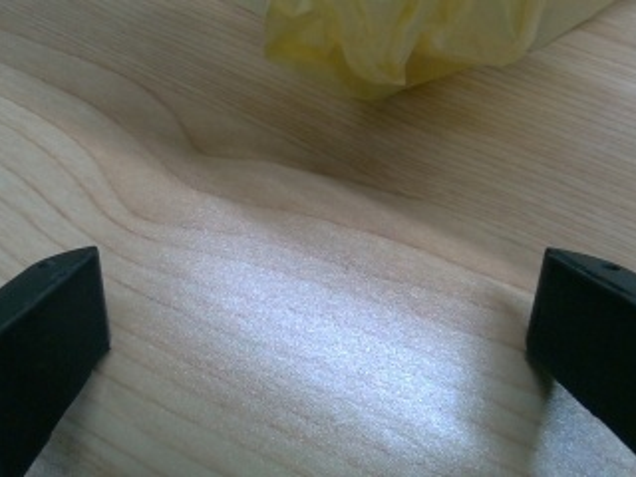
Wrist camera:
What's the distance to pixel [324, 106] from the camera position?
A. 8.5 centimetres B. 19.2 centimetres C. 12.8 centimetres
C. 12.8 centimetres

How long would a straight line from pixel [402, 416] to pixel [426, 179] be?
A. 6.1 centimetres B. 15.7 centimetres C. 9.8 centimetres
A. 6.1 centimetres

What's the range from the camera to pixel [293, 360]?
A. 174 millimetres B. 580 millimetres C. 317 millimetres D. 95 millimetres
D. 95 millimetres

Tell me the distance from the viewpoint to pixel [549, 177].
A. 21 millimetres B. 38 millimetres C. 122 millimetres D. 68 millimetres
C. 122 millimetres

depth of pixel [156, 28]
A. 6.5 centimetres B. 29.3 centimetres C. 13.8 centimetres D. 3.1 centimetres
C. 13.8 centimetres

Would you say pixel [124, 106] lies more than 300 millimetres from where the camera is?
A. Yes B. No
B. No

